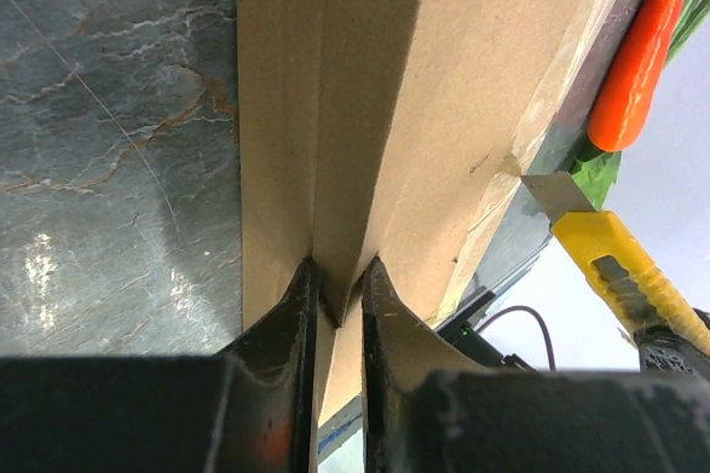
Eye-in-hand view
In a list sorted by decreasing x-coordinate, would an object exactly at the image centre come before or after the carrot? after
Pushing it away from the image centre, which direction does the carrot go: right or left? right
